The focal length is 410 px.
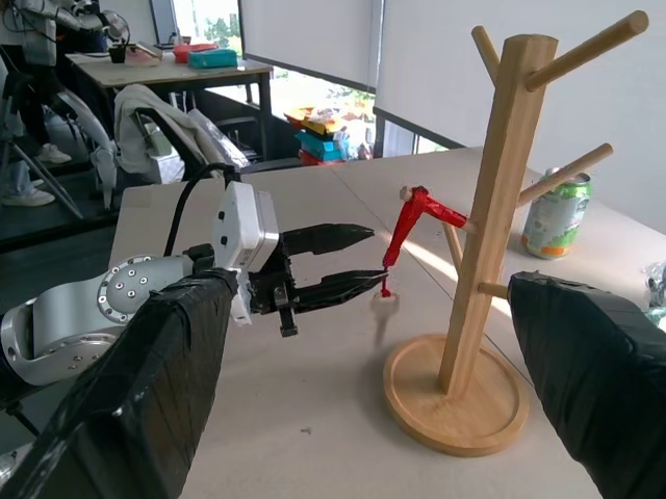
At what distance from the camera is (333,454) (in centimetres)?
32.1

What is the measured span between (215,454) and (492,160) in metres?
0.299

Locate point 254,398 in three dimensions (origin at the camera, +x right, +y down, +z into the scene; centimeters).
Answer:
(-6.4, 13.3, 36.4)

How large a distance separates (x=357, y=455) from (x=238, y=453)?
0.093 meters

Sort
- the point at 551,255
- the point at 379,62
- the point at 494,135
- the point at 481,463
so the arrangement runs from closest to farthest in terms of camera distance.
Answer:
1. the point at 494,135
2. the point at 481,463
3. the point at 551,255
4. the point at 379,62

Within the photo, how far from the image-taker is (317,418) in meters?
0.348

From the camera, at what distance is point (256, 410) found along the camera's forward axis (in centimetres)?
35.4

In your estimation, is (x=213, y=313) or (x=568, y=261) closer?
(x=213, y=313)

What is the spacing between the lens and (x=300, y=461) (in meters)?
0.317

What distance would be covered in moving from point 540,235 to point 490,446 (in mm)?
322

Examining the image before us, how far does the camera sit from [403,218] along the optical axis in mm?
273

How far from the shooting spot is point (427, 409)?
1.126 ft

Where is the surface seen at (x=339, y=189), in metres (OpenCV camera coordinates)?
(0.023, -0.107, 0.750)

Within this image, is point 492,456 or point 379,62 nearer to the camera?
point 492,456

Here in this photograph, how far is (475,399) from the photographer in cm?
35.0

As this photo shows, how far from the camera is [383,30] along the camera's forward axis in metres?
1.308

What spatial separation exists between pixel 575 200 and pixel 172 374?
56.3 cm

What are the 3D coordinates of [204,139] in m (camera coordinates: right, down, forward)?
(-0.366, -0.324, 1.227)

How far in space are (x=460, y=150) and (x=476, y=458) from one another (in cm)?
73.8

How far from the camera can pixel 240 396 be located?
1.200 ft

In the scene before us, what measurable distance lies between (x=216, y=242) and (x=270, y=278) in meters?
0.048

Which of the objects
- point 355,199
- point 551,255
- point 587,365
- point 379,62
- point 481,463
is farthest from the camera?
point 379,62

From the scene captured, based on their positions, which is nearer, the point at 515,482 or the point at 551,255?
the point at 515,482
